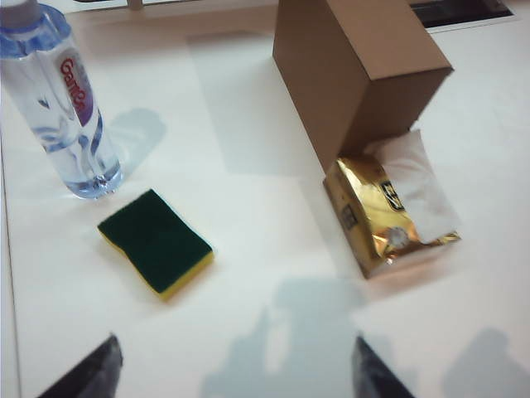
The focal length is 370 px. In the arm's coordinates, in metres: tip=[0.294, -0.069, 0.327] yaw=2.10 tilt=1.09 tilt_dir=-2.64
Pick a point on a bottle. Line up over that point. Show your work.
Bottle: pixel (60, 99)
Spot straight below the gripper: below the image
Gap right in the image ≈ -0.156 m
Gap up in the image ≈ 0.211 m
Image right, in the arm's axes = (cos(yaw), sin(yaw)) = (cos(2.10), sin(2.10)) = (-0.505, 0.863)
Image up, in the arm's axes = (-sin(yaw), cos(yaw)) = (-0.863, -0.505)
Move = gap right × image right + gap up × image up = -0.156 × (-0.505, 0.863) + 0.211 × (-0.863, -0.505) = (-0.103, -0.241) m
New position = tip + move = (0.294, -0.069) + (-0.103, -0.241) = (0.191, -0.310) m
Length of the move = √((-0.103)² + (-0.241)²) = 0.262 m
Lined up before moving (within 0.02 m)? 0.262 ≥ 0.02, so no
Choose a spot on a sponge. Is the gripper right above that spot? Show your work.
Sponge: pixel (156, 242)
Spot straight below the gripper: below the image
Gap right in the image ≈ -0.092 m
Gap up in the image ≈ 0.155 m
Image right, in the arm's axes = (cos(yaw), sin(yaw)) = (cos(2.10), sin(2.10)) = (-0.505, 0.863)
Image up, in the arm's axes = (-sin(yaw), cos(yaw)) = (-0.863, -0.505)
Move = gap right × image right + gap up × image up = -0.092 × (-0.505, 0.863) + 0.155 × (-0.863, -0.505) = (-0.087, -0.158) m
New position = tip + move = (0.294, -0.069) + (-0.087, -0.158) = (0.207, -0.227) m
Length of the move = √((-0.087)² + (-0.158)²) = 0.180 m
Lined up (within 0.02 m)? 0.180 ≥ 0.02, so no
